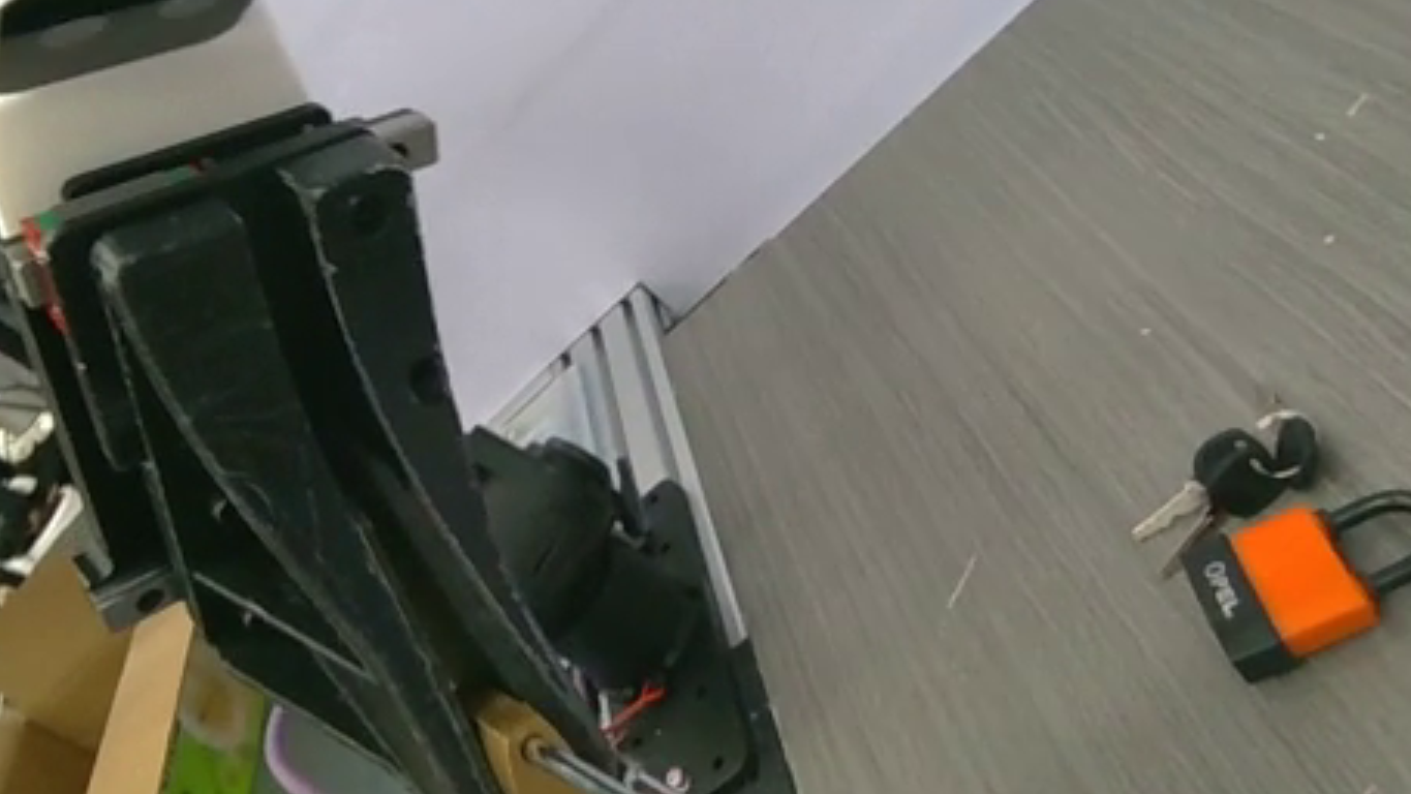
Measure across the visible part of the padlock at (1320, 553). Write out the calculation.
Real span ≈ 3.4 cm
Edges: (1298, 510), (1361, 631)
Apparent span = √((1361 − 1298)² + (631 − 510)²) = 136 px
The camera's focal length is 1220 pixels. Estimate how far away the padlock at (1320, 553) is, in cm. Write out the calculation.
Depth = focal length × real span ÷ apparent span = 1220 × 3.4 ÷ 136 = 30.5 cm
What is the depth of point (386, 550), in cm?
20.9
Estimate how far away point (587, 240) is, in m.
0.671
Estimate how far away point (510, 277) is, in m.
0.681
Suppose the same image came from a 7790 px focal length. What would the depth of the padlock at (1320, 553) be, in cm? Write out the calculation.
Depth = focal length × real span ÷ apparent span = 7790 × 3.4 ÷ 136 = 194.8 cm
